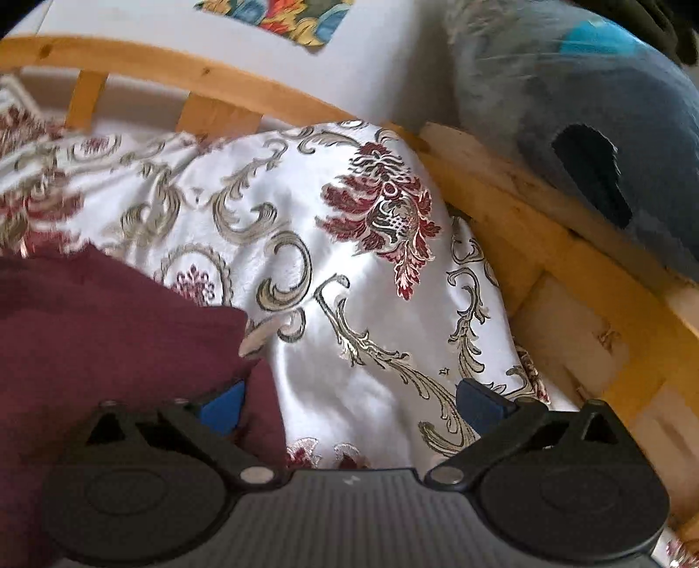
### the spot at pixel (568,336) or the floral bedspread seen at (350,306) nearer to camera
the floral bedspread seen at (350,306)

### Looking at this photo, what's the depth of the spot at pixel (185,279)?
0.221 m

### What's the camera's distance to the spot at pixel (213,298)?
0.226 m

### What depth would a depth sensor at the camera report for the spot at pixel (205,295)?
0.225 m

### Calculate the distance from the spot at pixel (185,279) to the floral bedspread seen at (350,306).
0.125 m

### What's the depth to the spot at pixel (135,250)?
0.203 m

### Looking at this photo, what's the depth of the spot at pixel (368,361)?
0.223 m

